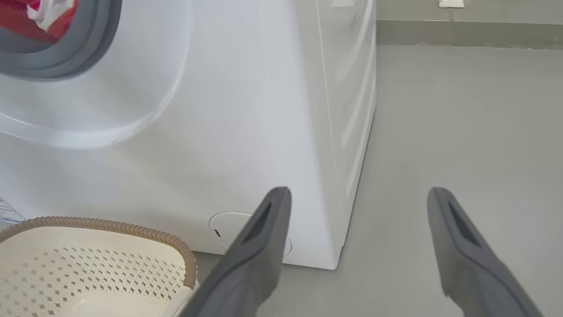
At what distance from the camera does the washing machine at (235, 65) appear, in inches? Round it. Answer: About 11 inches
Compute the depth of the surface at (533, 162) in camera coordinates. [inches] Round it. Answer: About 21 inches
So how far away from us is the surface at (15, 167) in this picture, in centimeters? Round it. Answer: About 50 centimeters
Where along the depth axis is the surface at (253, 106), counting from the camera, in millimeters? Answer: About 301 millimeters
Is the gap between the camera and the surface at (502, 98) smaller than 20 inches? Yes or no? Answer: No
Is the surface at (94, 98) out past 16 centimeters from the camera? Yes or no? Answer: Yes
